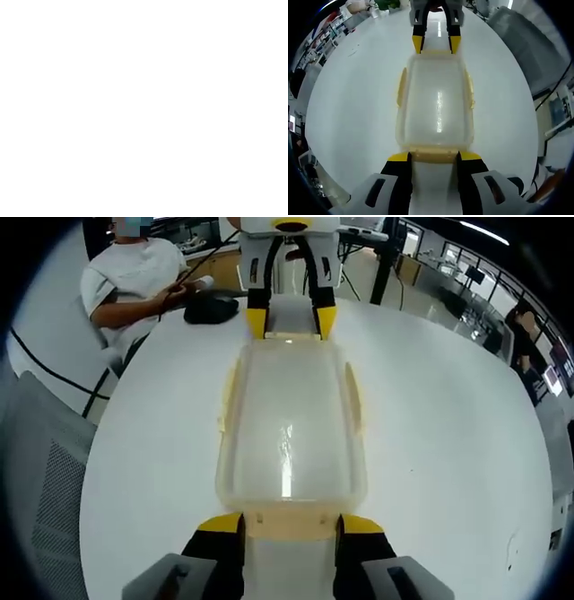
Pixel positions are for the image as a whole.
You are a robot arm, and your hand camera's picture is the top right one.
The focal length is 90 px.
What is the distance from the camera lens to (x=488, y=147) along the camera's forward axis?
0.122m

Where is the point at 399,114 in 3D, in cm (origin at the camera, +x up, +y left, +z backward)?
(-1.0, 5.3, -14.2)

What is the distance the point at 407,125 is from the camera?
0.444ft

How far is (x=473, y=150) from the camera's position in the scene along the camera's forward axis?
12.3 cm

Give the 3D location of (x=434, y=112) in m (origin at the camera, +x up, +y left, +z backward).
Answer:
(-0.007, -0.002, -0.138)

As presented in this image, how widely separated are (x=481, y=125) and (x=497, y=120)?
0.034 m

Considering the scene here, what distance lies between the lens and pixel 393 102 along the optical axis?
0.152m

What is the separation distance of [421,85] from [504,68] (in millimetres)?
207

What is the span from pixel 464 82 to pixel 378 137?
0.569 feet

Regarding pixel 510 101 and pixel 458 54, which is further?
pixel 458 54

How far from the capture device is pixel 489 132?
0.130 metres

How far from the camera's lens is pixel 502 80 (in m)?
0.160

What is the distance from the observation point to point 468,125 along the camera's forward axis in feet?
0.431

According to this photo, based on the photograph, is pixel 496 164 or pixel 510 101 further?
pixel 510 101

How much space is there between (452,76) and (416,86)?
0.066m

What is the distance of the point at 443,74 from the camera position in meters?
0.163

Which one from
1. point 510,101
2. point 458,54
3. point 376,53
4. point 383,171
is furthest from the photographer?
point 376,53
